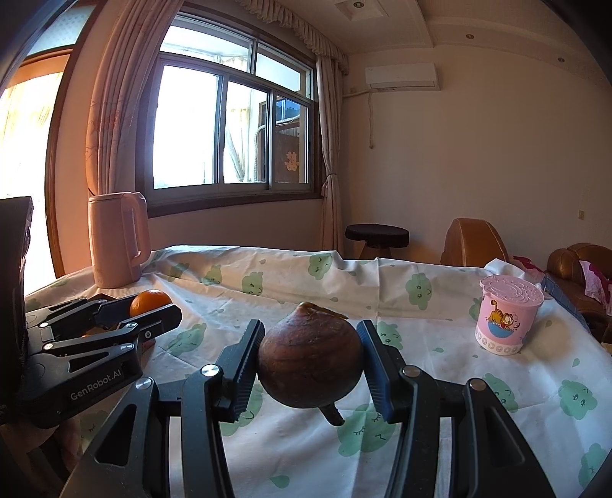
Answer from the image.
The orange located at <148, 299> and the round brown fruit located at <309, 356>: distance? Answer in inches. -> 5.5 inches
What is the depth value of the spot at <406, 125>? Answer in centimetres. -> 197.2 centimetres
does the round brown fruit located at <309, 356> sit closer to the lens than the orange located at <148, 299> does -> Yes
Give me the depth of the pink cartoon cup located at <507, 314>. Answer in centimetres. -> 20.5 centimetres
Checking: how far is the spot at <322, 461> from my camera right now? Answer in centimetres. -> 12.9 centimetres
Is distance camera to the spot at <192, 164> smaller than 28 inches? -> No
